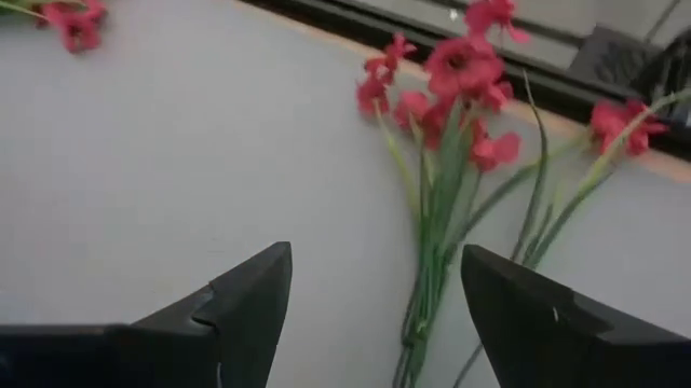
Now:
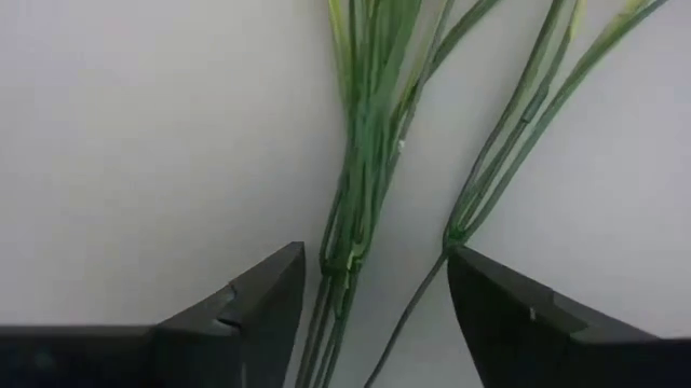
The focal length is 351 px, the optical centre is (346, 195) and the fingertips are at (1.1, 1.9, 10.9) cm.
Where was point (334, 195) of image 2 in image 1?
[408, 300]
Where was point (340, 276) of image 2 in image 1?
[415, 345]
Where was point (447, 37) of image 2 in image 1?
[471, 219]
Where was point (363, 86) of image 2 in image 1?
[428, 235]
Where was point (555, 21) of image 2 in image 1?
[538, 202]
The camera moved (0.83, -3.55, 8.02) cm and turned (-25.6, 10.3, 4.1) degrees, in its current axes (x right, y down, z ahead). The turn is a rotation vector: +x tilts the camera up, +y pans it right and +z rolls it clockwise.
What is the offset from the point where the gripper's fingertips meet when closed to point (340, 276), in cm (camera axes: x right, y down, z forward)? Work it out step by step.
Match in image 1: (415, 345)
Lens distortion: small
Corrected for the turn = (415, 345) rotated by (25.6, -10.3, -4.1) degrees = (351, 176)
Disparity in y = 176 - 276 = -100 px
Pixels from centre = 176 - 195 = -19 px
Depth = (focal length · move down - pixels from centre · move ahead) / disparity = (351 · (-3.55) - (-19) · 8.02) / (-100) = (-1246.05 - (-152.38)) / (-100) = -1093.67 / (-100) = 10.9 cm
Right of the camera = (x - centre x) · depth / focal length = (340 - 346) · 10.9 / 351 = -0.2 cm
Down from the camera = (y - centre y) · depth / focal length = (276 - 195) · 10.9 / 351 = 2.5 cm
From the fingertips = (right, down, depth) - fingertips = (-0.2, 2.5, 10.9) - (1.1, 1.9, 10.9) = (-1.3, 0.6, 0.0) cm
If I closed now, would that point be between the fingertips? yes
